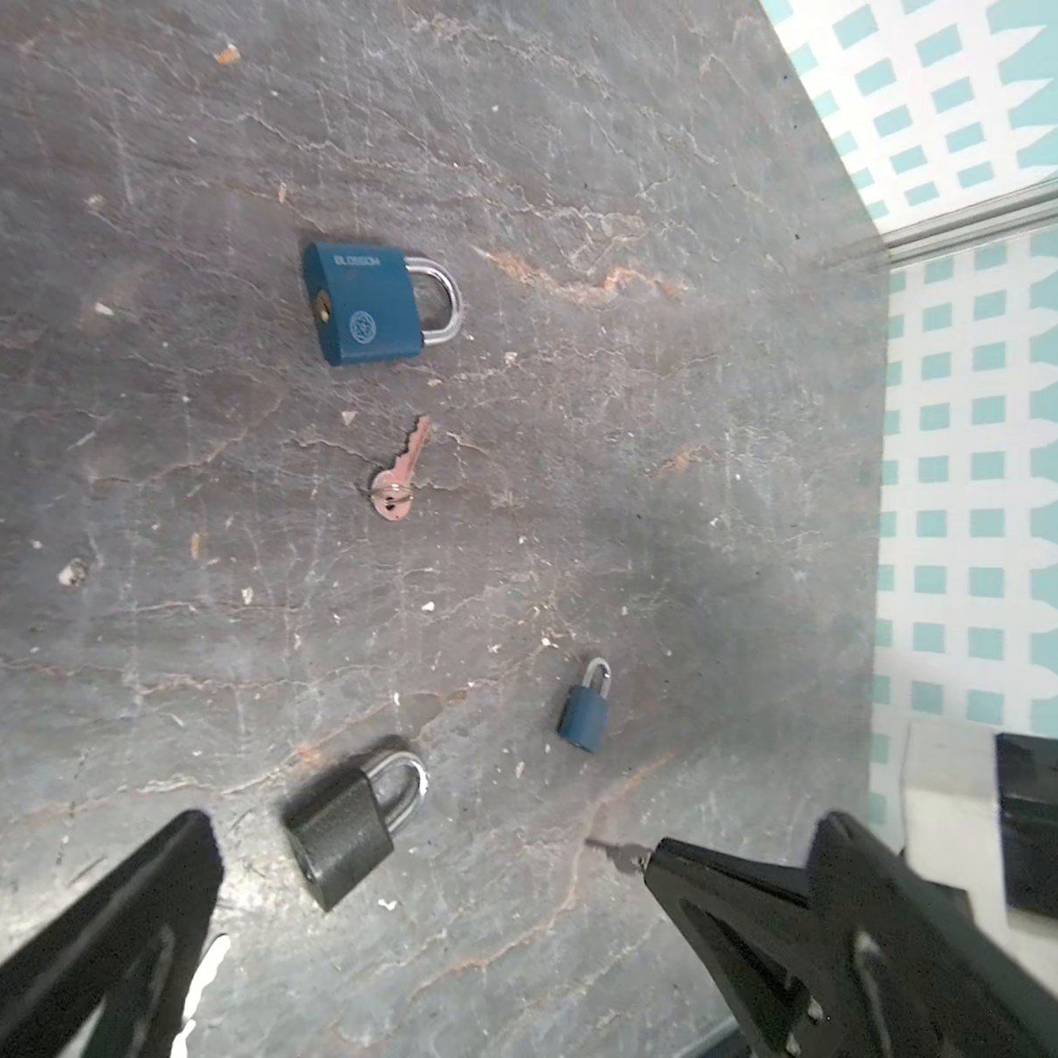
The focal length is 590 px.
Input: What is the real-world size of the dark grey padlock at 346,839 at its longest in centimeters?
Output: About 5.4 cm
Input: How broad is the dark grey padlock at 346,839 in centimeters?
Output: About 3.3 cm
Input: Between the small key at 617,851 and the coppery key at 403,462, which is further from where the shot was taken?
Output: The small key
Input: What's the distance to the large blue padlock at 368,307 from the camera position in centimeters?
Output: About 20.6 cm
Input: Please estimate how far the large blue padlock at 368,307 lies from the small key at 617,851. Use centimeters.
Output: About 28.5 cm
Input: Camera-to-small blue padlock at 581,714 range in centimeters?
Output: About 28.6 cm
